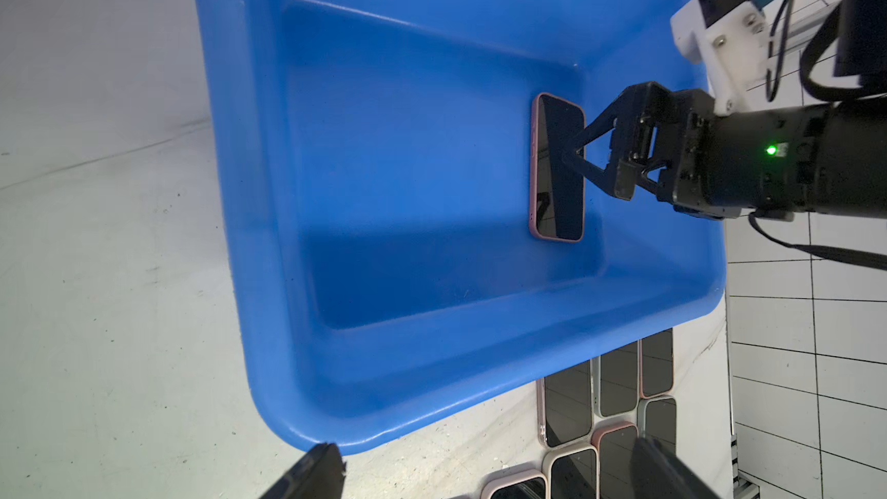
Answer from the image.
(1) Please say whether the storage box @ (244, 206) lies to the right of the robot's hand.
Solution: No.
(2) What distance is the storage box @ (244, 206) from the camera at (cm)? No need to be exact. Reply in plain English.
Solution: It's about 14 centimetres away.
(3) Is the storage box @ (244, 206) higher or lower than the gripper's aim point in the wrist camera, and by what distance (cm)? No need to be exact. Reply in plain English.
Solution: Roughly 4 centimetres up.
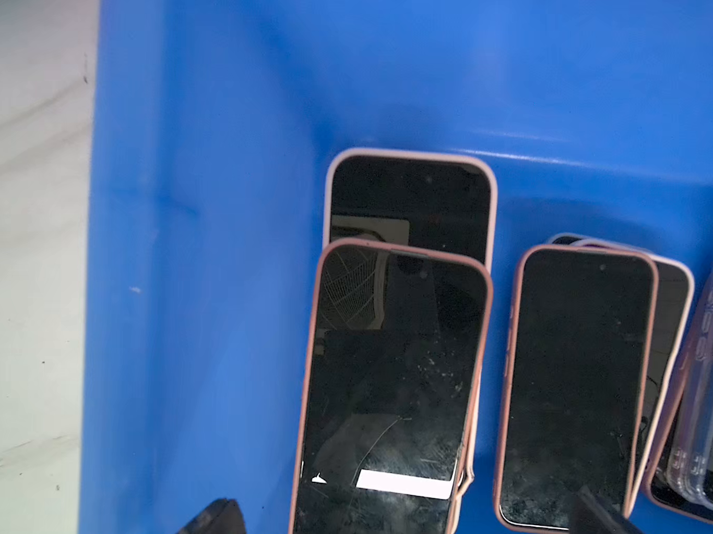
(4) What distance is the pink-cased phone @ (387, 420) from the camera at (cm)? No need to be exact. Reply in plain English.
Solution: It's about 15 centimetres away.
